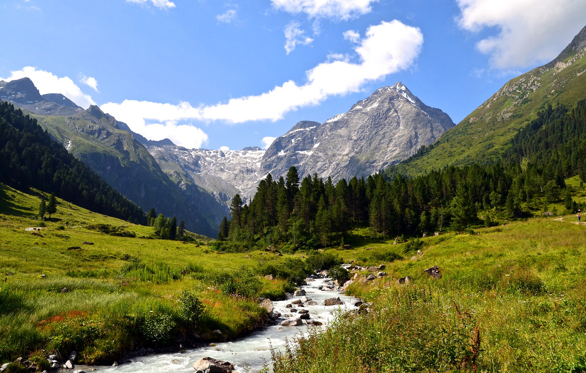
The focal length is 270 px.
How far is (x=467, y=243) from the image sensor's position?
110ft

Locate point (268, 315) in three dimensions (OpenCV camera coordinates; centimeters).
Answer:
(-200, 1037, 2148)

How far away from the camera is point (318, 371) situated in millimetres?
7844

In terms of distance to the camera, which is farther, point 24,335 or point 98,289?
point 98,289

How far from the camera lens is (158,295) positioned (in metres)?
21.2

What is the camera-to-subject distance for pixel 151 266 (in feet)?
106

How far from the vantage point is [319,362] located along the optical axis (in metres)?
8.91

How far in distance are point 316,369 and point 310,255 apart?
60653mm

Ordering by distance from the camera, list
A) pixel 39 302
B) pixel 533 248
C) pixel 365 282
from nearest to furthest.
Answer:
1. pixel 39 302
2. pixel 533 248
3. pixel 365 282

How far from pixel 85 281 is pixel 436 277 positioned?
98.4ft

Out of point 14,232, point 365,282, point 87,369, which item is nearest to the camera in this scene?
point 87,369

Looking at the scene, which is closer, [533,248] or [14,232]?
[533,248]

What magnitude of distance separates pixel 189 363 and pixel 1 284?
553 inches

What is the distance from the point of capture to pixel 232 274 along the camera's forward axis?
106ft

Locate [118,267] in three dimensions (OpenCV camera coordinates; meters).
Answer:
(-21.75, 10.12, 33.25)

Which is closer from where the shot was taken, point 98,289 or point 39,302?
point 39,302

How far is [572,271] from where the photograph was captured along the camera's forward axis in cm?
1662

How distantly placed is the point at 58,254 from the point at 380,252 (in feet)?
185

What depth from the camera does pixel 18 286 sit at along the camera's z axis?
17.6 meters

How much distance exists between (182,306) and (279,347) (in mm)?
6686

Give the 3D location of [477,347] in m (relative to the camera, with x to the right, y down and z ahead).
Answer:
(4.66, 4.07, 6.77)

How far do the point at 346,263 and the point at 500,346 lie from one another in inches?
2072

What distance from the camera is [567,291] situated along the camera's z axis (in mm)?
13336
